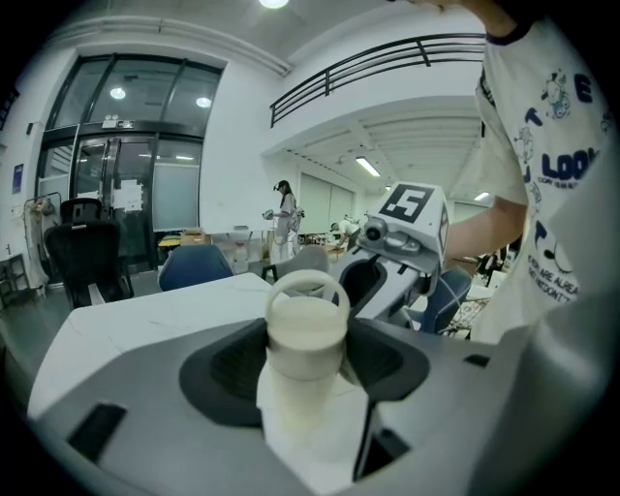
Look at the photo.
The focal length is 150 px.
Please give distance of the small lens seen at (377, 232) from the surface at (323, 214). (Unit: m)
It comes to 4.746 m.

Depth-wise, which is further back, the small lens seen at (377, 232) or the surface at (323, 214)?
Farther: the surface at (323, 214)

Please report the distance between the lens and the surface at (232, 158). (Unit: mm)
The depth is 2394 mm.

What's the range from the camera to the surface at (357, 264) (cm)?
The camera is 17.6 cm from the surface at (357, 264).

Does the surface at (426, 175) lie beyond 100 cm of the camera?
Yes.

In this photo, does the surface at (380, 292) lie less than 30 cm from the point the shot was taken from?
Yes.

